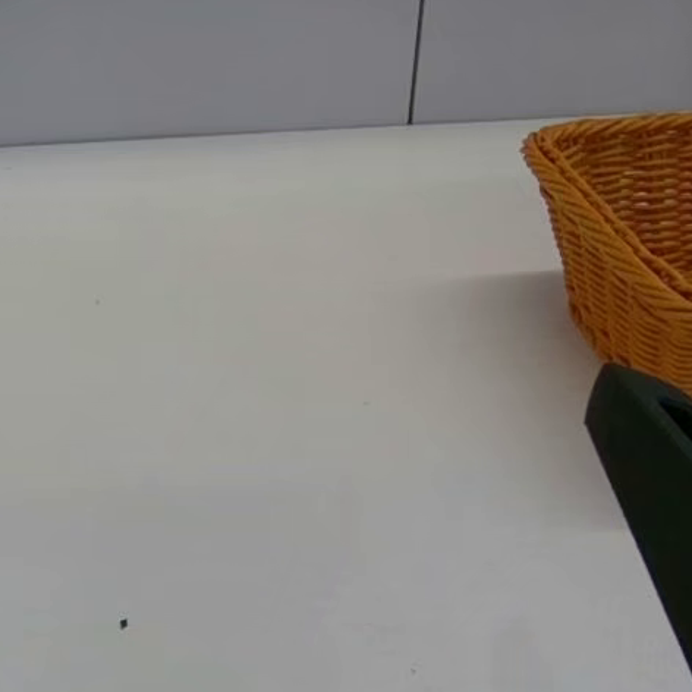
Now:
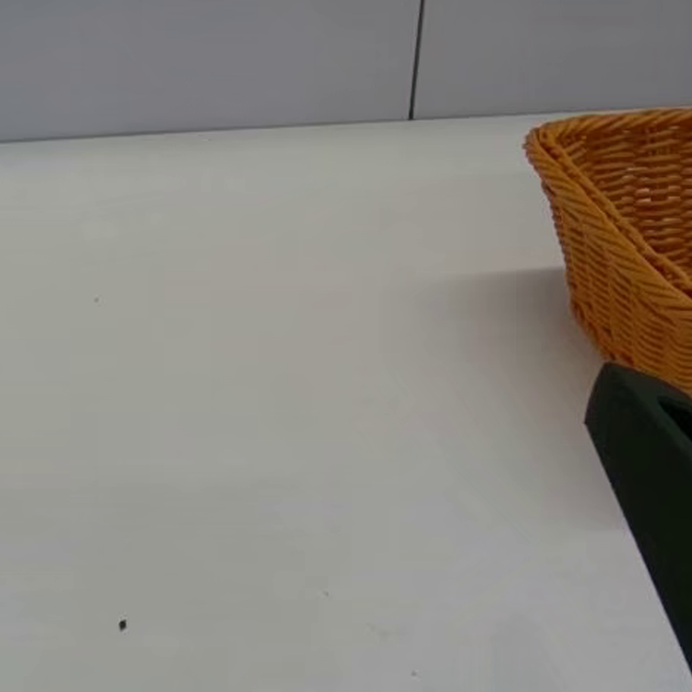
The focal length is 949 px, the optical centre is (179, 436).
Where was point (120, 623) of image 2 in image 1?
[121, 621]
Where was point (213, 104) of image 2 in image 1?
[212, 108]
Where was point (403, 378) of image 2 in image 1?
[402, 381]
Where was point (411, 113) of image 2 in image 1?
[410, 118]
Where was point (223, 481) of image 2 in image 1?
[223, 483]
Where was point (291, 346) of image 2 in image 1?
[290, 349]
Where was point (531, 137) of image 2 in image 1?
[529, 141]
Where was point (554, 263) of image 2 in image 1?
[553, 266]
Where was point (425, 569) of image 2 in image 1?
[424, 570]
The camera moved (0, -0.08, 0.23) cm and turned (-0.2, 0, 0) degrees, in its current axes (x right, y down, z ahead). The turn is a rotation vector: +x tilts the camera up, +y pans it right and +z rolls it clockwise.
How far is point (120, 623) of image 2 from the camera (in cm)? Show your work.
Same point in image 1: (121, 621)
Lens distortion: small
Corrected for the turn = (121, 621) rotated by (0.2, 0, 0) degrees = (121, 618)
Parallax in y = 618 - 623 = -5 px, too small to triangulate
Depth by eye ≈ 36.5 cm
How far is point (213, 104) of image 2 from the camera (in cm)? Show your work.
Same point in image 1: (212, 108)
Lens distortion: small
Corrected for the turn = (212, 108) rotated by (0.2, 0, 0) degrees = (212, 104)
Parallax in x = 212 - 213 = -1 px, too small to triangulate
Depth by eye ≈ 68.7 cm
